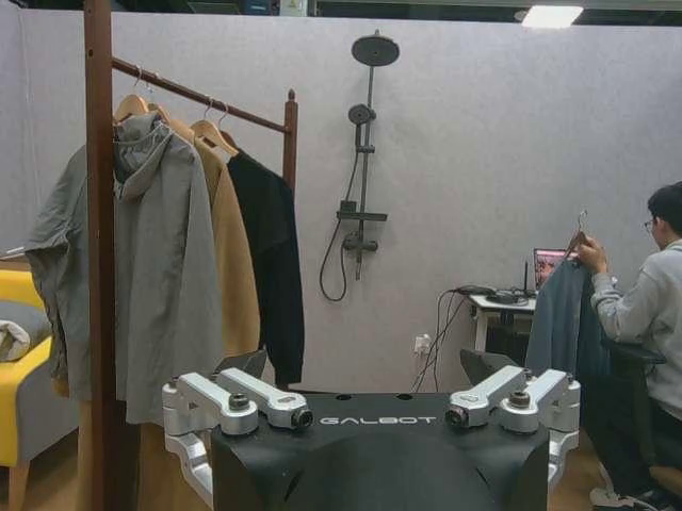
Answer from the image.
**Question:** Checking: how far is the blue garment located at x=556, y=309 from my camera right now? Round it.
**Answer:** 1.5 meters

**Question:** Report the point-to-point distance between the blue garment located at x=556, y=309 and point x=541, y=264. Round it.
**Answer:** 0.6 meters

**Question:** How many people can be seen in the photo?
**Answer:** There is one person in the photo.

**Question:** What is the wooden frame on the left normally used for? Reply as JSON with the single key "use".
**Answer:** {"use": "hanging clothes"}

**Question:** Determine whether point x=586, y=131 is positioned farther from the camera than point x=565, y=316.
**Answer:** yes

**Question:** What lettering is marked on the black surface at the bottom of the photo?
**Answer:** It is marked with the word "GALBOT" in light capital letters.

